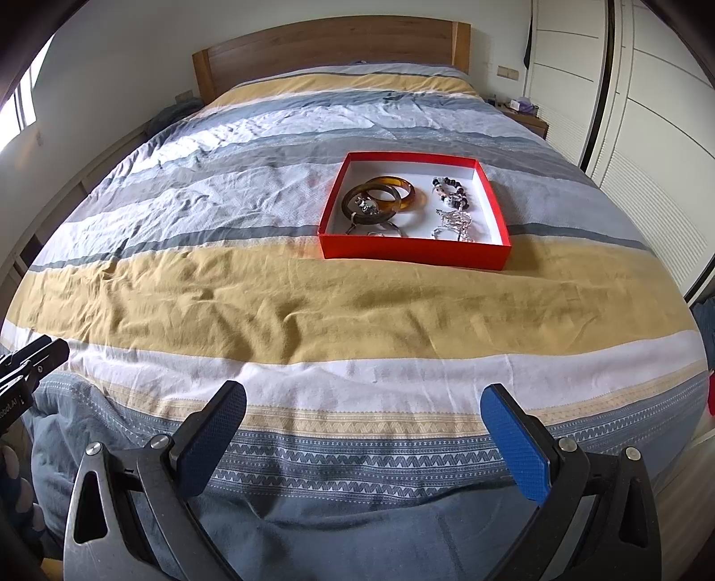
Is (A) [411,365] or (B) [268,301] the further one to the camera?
(B) [268,301]

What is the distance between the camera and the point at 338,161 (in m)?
0.444

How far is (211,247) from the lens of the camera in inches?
12.54

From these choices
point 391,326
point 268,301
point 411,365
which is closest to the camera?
point 411,365

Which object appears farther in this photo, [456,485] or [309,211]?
[309,211]

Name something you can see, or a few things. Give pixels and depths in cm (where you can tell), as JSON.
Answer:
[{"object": "bed cover", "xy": [313, 304], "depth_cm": 25.8}, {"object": "wooden headboard", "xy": [330, 49]}, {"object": "red tray", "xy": [414, 255], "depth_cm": 27.4}, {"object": "dark bead bracelet", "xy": [451, 193]}, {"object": "nightstand", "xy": [532, 120], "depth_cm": 120.2}]

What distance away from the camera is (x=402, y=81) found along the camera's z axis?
3.474 feet

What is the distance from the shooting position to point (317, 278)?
27.3cm

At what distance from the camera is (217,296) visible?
0.271 metres

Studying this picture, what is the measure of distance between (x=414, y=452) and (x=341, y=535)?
0.077m

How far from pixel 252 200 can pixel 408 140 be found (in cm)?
36.0

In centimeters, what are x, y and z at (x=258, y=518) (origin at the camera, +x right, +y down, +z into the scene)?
(-7.6, 15.3, 14.2)

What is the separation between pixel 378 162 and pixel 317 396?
1.165 ft

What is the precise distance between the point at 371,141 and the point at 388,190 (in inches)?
10.45

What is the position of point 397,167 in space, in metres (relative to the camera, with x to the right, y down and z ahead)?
(0.052, -0.214, 0.393)

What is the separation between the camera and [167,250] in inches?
12.80

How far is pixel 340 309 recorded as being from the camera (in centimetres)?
25.5

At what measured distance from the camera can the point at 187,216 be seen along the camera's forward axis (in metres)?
0.373
